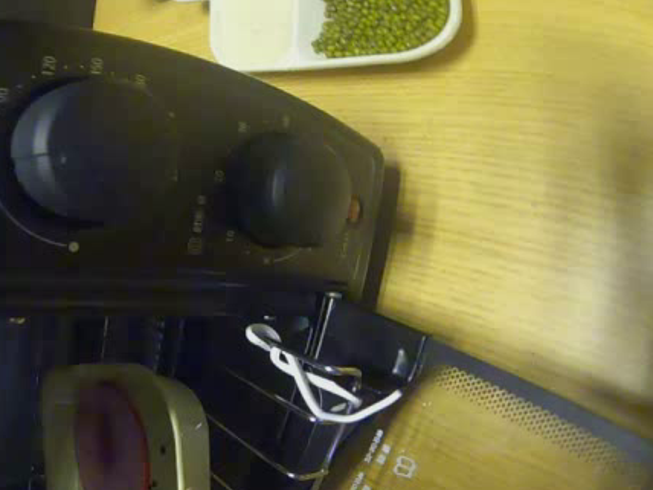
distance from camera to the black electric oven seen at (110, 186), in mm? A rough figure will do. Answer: 90 millimeters, roughly.
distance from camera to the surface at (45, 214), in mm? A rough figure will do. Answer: 89 millimeters, roughly.
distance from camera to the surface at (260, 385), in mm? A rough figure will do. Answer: 161 millimeters, roughly.
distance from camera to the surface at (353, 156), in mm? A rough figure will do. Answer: 171 millimeters, roughly.
